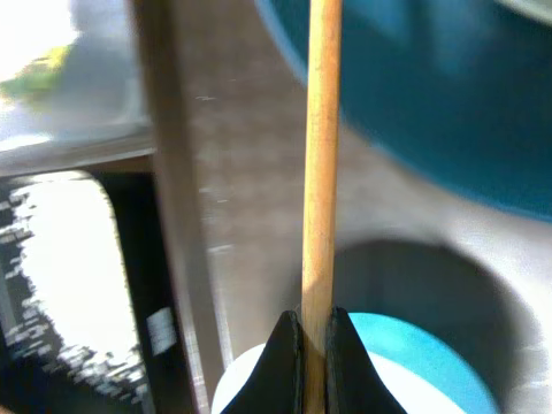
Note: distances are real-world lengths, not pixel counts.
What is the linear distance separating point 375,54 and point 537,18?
5.0cm

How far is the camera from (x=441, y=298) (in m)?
0.143

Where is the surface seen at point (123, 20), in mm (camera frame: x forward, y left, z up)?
(194, 76, 95)

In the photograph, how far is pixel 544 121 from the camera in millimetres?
102

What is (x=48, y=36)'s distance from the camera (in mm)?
196

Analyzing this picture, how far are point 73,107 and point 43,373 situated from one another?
25.9cm

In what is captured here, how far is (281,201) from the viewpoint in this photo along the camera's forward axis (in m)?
0.175

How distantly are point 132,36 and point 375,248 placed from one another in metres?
0.151

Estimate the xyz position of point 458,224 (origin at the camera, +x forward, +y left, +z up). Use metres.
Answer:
(0.135, -0.068, -0.007)

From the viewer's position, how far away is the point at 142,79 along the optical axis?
186 millimetres

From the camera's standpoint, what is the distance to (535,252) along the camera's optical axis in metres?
0.122

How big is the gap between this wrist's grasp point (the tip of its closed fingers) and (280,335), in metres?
0.015

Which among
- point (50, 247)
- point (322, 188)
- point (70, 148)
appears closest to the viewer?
point (322, 188)

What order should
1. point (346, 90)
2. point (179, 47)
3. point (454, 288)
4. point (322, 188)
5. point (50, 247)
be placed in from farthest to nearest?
point (50, 247) > point (179, 47) > point (454, 288) > point (346, 90) > point (322, 188)

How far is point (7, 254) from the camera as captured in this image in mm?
334

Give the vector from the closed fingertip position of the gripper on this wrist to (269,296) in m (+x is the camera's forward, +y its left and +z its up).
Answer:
(0.095, 0.010, -0.011)

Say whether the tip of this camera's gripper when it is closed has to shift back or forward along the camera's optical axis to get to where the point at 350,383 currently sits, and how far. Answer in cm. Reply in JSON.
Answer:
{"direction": "back", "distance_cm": 3.5}

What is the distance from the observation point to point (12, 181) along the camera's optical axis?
30.2 centimetres

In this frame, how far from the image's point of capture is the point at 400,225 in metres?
0.147

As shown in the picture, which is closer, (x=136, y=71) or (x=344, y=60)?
(x=344, y=60)

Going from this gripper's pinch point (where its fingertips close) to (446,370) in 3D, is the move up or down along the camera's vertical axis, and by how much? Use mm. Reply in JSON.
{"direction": "down", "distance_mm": 24}

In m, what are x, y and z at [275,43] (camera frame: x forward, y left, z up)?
(0.161, 0.000, 0.071)

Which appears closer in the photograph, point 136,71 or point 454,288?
point 454,288

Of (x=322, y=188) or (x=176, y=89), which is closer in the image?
(x=322, y=188)

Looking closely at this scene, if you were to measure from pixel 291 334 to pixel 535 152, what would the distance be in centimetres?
8.1

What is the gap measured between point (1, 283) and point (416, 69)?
39.1 centimetres

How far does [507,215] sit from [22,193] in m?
0.325
